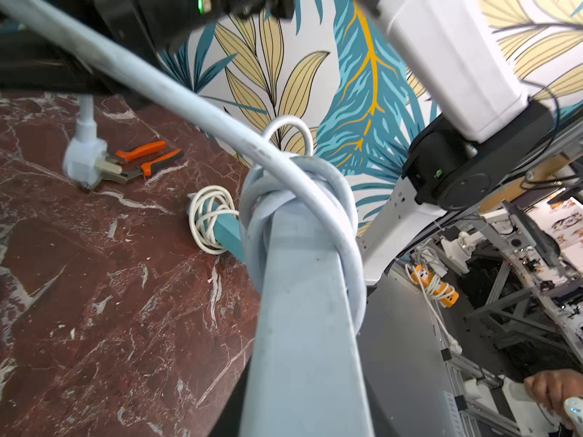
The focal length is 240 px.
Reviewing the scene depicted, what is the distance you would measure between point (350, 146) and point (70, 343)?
639mm

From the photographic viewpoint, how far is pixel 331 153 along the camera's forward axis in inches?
26.80

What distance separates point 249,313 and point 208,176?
0.311 meters

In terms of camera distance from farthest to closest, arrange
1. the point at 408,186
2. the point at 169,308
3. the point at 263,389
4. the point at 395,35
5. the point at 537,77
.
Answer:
the point at 537,77, the point at 169,308, the point at 408,186, the point at 395,35, the point at 263,389

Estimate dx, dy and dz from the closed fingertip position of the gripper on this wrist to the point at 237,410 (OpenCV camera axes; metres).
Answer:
(-0.017, -0.008, -0.037)

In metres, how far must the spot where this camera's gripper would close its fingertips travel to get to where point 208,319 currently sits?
0.348

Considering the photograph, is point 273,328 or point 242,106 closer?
point 273,328

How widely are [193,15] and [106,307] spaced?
13.51 inches

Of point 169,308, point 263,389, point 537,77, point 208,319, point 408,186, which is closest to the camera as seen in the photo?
point 263,389

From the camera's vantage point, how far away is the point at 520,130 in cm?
23.4

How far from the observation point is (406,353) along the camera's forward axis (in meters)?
0.636

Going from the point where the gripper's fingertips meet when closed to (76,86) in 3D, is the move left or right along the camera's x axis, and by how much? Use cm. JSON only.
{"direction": "left", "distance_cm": 13.0}

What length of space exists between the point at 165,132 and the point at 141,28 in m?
0.523

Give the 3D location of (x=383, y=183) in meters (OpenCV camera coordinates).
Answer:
(0.270, -0.096, 0.707)

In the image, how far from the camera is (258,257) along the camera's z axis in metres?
0.116

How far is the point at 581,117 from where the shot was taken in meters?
0.519

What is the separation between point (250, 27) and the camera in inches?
21.58

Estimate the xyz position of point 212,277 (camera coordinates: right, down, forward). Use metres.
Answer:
(-0.140, 0.099, 0.446)

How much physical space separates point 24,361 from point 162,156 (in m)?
0.377

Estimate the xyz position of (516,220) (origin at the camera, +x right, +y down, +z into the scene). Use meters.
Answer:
(0.560, 0.004, 0.581)

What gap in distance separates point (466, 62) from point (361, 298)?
0.225m

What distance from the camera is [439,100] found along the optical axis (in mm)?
227

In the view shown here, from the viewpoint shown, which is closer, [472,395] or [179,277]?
[472,395]

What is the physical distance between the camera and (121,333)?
1.067ft

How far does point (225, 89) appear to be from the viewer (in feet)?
2.089

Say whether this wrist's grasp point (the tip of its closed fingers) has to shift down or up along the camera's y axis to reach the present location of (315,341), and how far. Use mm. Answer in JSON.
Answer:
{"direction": "up", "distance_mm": 20}
